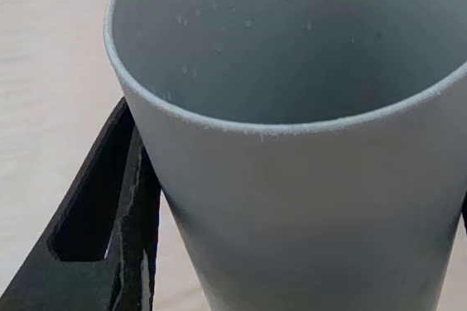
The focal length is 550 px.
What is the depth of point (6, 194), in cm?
33.0
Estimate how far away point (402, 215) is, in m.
0.081
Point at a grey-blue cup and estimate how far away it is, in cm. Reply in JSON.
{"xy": [305, 27], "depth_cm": 12.7}
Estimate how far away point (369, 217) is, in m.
0.078
